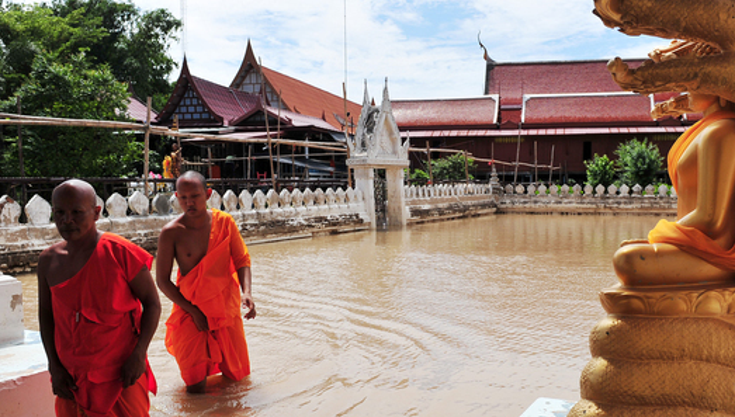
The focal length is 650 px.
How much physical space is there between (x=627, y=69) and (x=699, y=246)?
47 centimetres

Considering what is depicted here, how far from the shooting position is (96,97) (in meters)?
15.9

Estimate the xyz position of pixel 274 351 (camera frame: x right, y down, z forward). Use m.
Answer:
(-0.64, 1.00, 4.55)

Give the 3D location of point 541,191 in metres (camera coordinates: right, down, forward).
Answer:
(5.95, -0.58, 21.92)

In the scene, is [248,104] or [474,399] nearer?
[474,399]

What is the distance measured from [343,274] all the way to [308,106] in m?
19.2

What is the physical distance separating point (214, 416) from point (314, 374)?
822 mm

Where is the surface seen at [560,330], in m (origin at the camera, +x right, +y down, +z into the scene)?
(1.46, 0.92, 4.80)

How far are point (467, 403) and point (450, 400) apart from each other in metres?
0.09

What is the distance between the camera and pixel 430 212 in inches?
684

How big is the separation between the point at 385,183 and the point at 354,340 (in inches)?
440

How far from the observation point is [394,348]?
4515 mm

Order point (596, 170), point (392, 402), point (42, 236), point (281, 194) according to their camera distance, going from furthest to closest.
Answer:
point (596, 170), point (281, 194), point (42, 236), point (392, 402)

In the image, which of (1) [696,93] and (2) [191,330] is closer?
(1) [696,93]

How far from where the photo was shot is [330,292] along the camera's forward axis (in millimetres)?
6767

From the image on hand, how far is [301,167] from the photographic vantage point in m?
22.5

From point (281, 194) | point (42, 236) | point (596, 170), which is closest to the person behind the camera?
point (42, 236)

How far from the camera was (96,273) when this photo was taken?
2.54 meters

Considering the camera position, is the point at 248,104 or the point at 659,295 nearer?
the point at 659,295

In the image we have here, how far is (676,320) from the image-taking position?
4.98 feet

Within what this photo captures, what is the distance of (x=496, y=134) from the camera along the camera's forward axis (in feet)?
87.4

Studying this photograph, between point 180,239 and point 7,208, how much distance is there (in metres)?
5.51

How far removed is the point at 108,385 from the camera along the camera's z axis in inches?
99.5
